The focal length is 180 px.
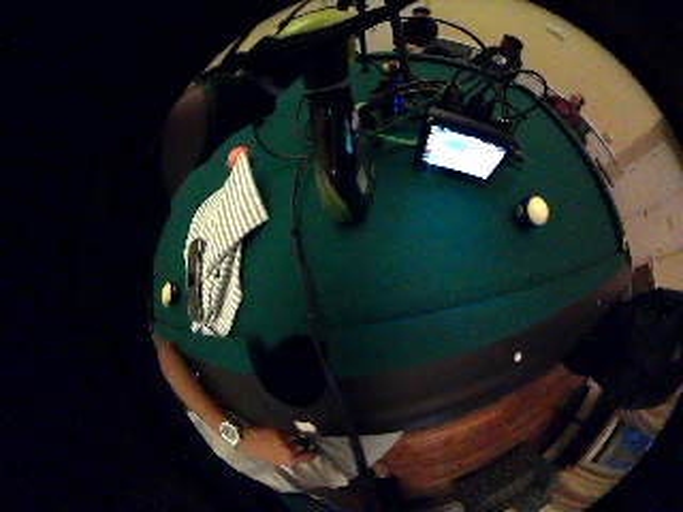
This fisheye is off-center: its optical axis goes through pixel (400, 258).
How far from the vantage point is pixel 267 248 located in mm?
211

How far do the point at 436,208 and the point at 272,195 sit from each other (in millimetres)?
273

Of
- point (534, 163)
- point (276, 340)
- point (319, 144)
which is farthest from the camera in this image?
point (534, 163)

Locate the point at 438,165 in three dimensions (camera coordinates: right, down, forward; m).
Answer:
(0.058, -0.142, 0.239)

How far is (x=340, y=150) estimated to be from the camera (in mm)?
134

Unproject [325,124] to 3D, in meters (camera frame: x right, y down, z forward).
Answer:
(-0.065, -0.115, 0.112)

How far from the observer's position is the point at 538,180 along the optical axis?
11.44 inches

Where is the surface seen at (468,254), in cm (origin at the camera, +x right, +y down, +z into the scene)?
(9.4, -0.4, 23.1)

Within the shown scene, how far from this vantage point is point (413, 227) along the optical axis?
23.4 cm

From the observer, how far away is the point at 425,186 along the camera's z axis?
25.1cm

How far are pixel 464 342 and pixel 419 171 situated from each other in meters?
0.250

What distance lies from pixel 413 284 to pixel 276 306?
190 mm

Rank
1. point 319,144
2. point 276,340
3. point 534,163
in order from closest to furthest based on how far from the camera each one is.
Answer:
point 319,144 → point 276,340 → point 534,163

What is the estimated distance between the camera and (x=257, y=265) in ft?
0.667

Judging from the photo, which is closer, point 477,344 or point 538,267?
point 477,344

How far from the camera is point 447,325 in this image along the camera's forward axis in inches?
6.69

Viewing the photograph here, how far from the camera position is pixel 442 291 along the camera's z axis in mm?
216

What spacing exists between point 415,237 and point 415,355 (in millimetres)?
145

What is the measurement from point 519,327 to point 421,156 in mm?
270

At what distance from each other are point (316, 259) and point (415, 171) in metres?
0.197

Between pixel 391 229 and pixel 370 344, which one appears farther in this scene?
pixel 391 229

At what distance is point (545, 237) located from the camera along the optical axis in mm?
256

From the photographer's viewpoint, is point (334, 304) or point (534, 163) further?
point (534, 163)
